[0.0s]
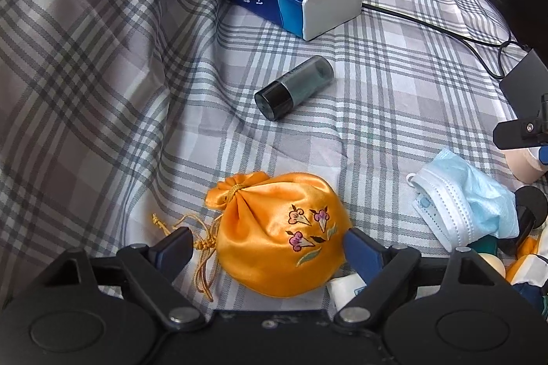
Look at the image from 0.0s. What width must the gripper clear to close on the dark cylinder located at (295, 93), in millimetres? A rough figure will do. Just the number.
28
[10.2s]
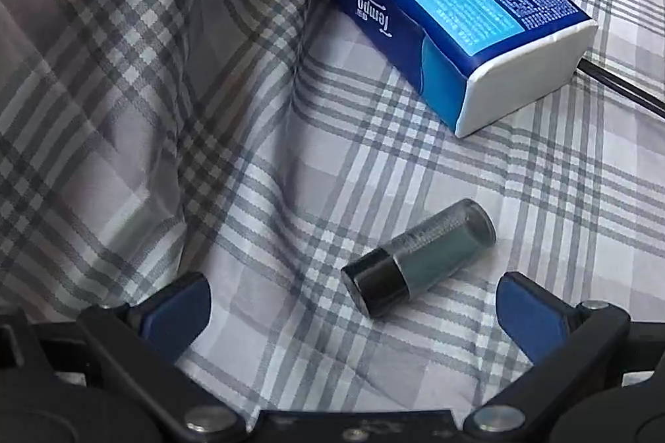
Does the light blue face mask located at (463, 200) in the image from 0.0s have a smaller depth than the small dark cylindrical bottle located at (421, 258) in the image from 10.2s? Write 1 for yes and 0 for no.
1
